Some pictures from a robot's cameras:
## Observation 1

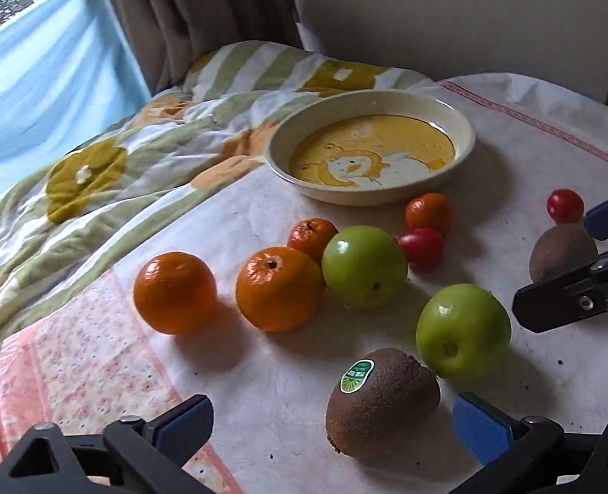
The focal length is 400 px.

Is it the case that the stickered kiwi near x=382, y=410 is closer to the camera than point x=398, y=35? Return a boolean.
True
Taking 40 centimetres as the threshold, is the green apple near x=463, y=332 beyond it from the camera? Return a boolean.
False
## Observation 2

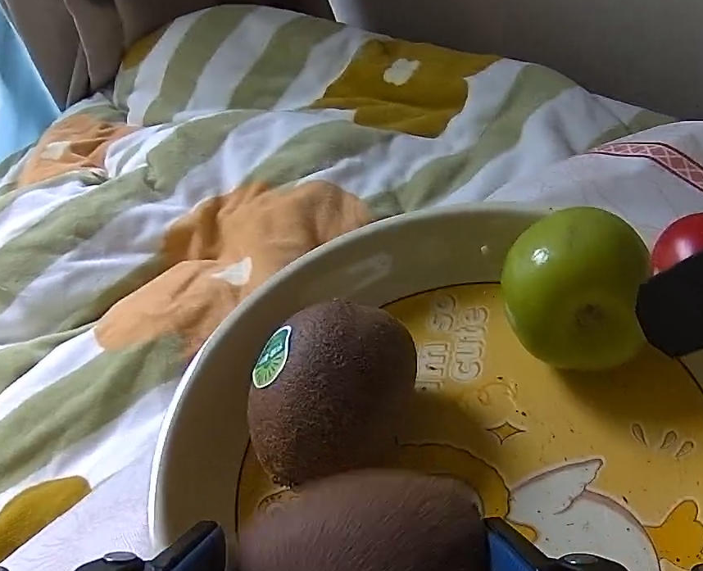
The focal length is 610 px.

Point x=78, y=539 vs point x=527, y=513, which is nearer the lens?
Point x=527, y=513
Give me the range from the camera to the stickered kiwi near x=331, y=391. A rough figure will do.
18 centimetres
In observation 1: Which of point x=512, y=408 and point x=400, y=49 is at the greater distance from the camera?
Point x=400, y=49
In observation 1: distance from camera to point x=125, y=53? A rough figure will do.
126 centimetres
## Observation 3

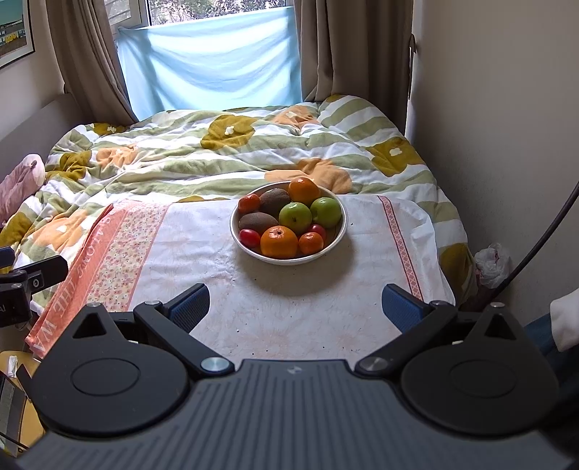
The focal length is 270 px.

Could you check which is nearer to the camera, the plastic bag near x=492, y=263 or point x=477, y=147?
The plastic bag near x=492, y=263
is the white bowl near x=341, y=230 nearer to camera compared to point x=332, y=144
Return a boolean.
True
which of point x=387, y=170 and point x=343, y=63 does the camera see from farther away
Point x=343, y=63
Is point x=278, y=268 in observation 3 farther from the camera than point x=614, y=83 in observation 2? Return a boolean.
False
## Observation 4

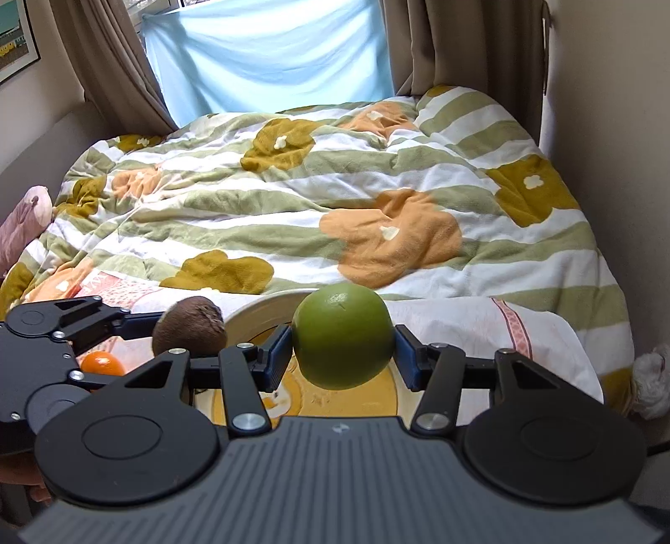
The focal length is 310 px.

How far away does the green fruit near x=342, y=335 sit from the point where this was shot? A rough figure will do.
12 centimetres
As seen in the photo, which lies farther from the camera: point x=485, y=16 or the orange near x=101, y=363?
Point x=485, y=16
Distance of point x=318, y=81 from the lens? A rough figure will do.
125 centimetres
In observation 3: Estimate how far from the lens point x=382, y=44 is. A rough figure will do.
115 centimetres
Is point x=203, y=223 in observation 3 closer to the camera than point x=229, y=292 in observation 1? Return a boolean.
False
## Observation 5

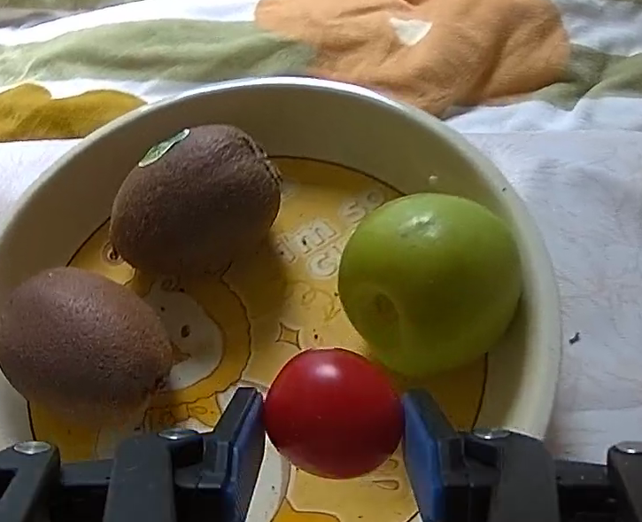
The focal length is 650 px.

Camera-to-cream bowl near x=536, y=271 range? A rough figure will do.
19 centimetres
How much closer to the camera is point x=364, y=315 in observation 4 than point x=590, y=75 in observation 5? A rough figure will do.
40 centimetres
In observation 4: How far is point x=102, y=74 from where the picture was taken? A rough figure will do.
102 centimetres
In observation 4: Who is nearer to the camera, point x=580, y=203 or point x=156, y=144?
Point x=580, y=203
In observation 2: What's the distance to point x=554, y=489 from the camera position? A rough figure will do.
17 centimetres
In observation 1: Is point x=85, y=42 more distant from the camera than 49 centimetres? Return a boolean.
True
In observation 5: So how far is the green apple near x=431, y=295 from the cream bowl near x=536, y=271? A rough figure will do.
4 centimetres
